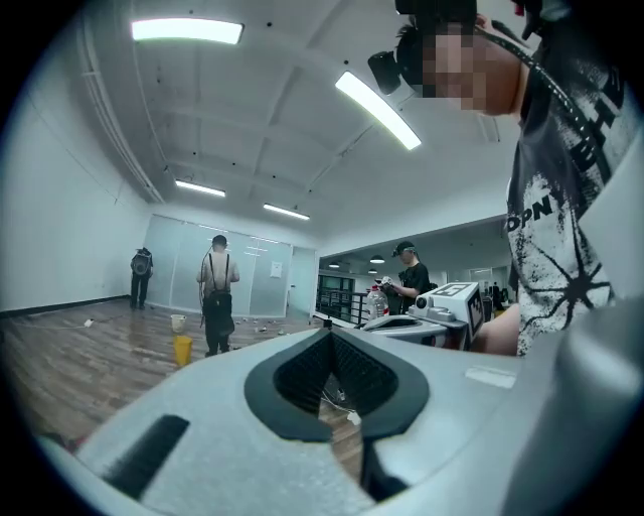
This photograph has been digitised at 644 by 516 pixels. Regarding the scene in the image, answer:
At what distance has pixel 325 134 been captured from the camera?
259.6 centimetres

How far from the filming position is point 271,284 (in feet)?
14.895

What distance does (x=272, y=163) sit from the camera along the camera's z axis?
339.0cm

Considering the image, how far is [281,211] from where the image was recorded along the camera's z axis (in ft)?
12.871

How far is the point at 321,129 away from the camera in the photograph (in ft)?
8.149

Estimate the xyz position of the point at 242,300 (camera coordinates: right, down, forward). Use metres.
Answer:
(-2.433, 1.281, 3.988)

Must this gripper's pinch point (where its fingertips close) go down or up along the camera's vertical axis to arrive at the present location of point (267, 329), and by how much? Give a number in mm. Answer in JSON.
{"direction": "down", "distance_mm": 1635}

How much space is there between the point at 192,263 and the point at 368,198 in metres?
5.334

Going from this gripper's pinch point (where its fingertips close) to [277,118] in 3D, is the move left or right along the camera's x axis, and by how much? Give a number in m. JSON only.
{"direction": "left", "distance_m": 0.947}

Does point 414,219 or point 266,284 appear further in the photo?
point 266,284

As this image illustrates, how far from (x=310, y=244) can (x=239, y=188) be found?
3050 mm

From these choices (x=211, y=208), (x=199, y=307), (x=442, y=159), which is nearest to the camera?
(x=442, y=159)

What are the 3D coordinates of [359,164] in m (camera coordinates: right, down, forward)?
(0.785, -2.147, 3.198)

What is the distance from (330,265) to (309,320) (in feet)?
7.444

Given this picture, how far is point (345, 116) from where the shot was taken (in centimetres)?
217.6

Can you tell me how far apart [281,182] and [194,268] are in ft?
11.592

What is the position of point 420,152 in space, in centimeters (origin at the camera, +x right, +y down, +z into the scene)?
(187.7, -208.0, 240.3)

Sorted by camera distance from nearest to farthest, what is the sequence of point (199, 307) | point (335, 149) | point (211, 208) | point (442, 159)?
point (442, 159)
point (335, 149)
point (199, 307)
point (211, 208)

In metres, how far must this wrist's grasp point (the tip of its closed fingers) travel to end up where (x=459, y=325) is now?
0.152

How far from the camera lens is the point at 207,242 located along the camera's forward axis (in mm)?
3881

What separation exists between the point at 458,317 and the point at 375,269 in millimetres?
6280

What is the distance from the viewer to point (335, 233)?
5.083 m

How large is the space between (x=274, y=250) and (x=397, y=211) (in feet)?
12.472

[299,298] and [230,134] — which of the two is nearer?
[230,134]

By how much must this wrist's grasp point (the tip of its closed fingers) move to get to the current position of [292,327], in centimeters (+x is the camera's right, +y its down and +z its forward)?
(-87.6, 176.0, 355.2)

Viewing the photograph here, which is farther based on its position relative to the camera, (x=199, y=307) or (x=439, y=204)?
(x=199, y=307)

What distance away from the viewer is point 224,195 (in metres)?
3.346
